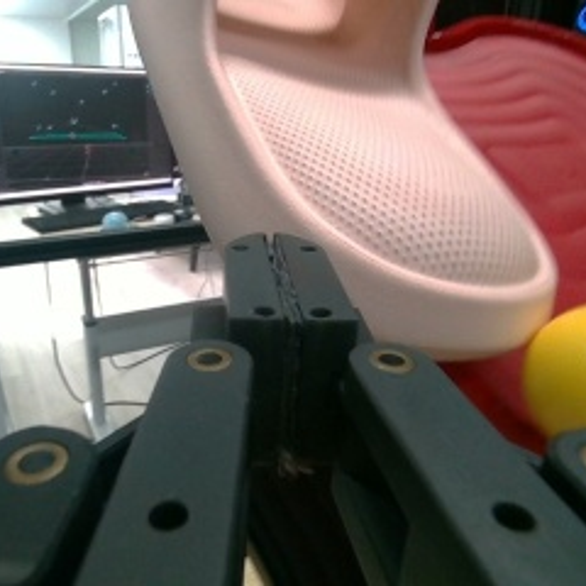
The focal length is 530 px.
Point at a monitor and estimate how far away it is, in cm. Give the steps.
Location: (67, 140)
Opposite edges: (63, 66), (70, 200)
Apparent size = sqrt((70 - 63)^2 + (200 - 66)^2) = 134 px
Actual size ≈ 36.3 cm
Depth = focal length * actual size / apparent size = 530 * 36.3 / 134 = 143.6 cm
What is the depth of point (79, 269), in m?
1.580
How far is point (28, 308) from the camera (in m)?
1.791
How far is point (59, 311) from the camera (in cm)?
182.7
